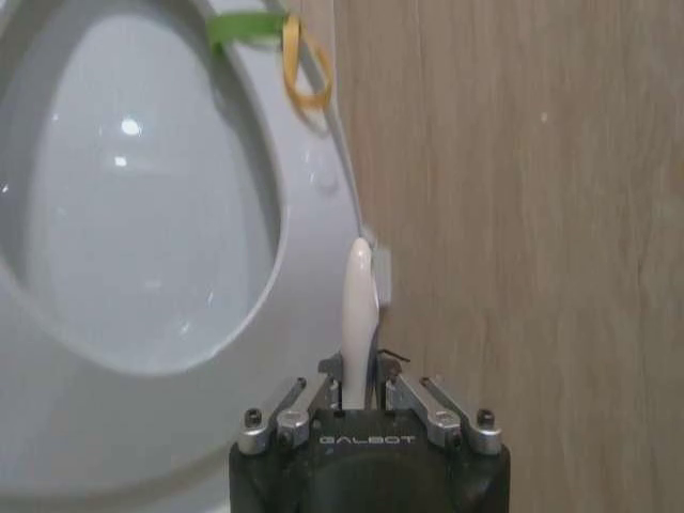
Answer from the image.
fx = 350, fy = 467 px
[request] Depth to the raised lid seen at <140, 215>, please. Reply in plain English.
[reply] That's 30.8 centimeters.
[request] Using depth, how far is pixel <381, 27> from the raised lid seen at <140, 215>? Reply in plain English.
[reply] About 62.0 centimeters apart.
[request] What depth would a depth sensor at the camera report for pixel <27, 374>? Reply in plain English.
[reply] It's about 19.2 centimeters away.
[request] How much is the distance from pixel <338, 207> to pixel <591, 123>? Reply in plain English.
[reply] approx 36.1 centimeters
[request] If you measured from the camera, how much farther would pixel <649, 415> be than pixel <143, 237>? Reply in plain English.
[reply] Pixel <649, 415> is farther by 9.5 centimeters.
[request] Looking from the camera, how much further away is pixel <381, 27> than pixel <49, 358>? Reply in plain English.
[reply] Estimated 55.2 centimeters.
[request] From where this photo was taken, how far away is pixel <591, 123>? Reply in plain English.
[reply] It's 45.2 centimeters away.
